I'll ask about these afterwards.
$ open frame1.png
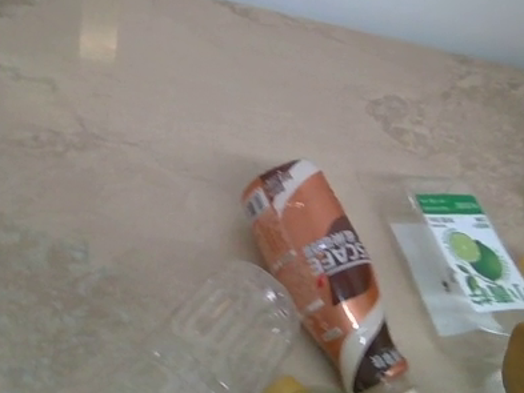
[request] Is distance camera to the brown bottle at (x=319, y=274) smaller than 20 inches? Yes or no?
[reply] yes
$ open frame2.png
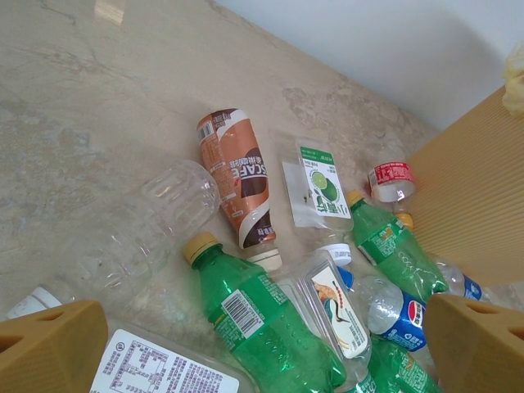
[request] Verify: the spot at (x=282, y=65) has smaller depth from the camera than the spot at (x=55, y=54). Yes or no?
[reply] no
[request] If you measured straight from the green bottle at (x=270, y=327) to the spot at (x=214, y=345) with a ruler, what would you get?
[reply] 2.7 inches
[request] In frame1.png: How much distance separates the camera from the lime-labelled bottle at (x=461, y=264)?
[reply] 13.6 inches
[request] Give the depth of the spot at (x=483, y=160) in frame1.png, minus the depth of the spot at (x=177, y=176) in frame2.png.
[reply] 9.6 inches
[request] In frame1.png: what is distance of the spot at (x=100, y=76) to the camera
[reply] 16.7 inches
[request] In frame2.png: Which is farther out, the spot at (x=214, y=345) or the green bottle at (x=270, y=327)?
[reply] the spot at (x=214, y=345)
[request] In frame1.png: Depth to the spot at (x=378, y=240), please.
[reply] 15.5 inches
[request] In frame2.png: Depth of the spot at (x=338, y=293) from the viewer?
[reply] 10.9 inches
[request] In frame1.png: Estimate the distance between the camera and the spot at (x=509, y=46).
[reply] 25.2 inches
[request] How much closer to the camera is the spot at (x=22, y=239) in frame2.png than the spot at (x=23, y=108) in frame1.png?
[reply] 5.8 inches
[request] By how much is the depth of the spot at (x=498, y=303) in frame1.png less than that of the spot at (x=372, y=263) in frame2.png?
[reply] 3.2 inches
